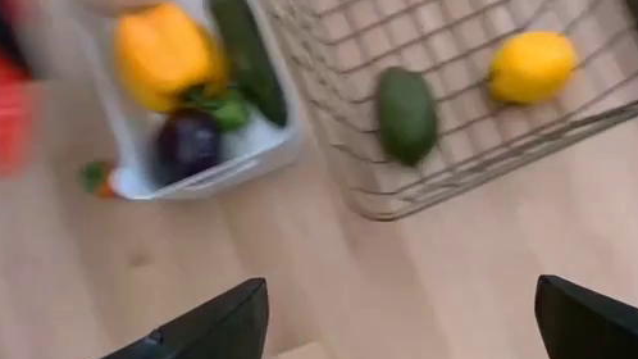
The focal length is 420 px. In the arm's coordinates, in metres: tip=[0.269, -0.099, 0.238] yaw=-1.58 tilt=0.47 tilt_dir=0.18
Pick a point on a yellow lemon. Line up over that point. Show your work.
Yellow lemon: at (534, 60)
Spot straight below the gripper: (400, 282)
Gap right in the picture ≈ 0.097 m
Gap up in the picture ≈ 0.160 m
Picture right, in the arm's axes = (cos(yaw), sin(yaw)) = (cos(-1.58), sin(-1.58)) = (-0.009, -1.000)
Picture up, in the arm's axes = (-sin(yaw), cos(yaw)) = (1.000, -0.009)
Move = gap right * picture right + gap up * picture up = 0.097 * (-0.009, -1.000) + 0.160 * (1.000, -0.009) = (0.159, -0.098) m
Target = tip + move = (0.269, -0.099) + (0.159, -0.098) = (0.428, -0.197) m
Distance to move = sqrt(0.159^2 + (-0.098)^2) = 0.187 m
Lined up already (within 0.02 m)? 0.187 >= 0.02, so no
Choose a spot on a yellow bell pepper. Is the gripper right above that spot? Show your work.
Yellow bell pepper: at (171, 60)
Spot straight below the gripper: (400, 282)
Gap right in the picture ≈ -0.164 m
Gap up in the picture ≈ 0.159 m
Picture right, in the arm's axes = (cos(yaw), sin(yaw)) = (cos(-1.58), sin(-1.58)) = (-0.009, -1.000)
Picture up, in the arm's axes = (-sin(yaw), cos(yaw)) = (1.000, -0.009)
Move = gap right * picture right + gap up * picture up = -0.164 * (-0.009, -1.000) + 0.159 * (1.000, -0.009) = (0.160, 0.163) m
Target = tip + move = (0.269, -0.099) + (0.160, 0.163) = (0.429, 0.064) m
Distance to move = sqrt(0.160^2 + 0.163^2) = 0.228 m
Lined up (within 0.02 m)? 0.228 >= 0.02, so no
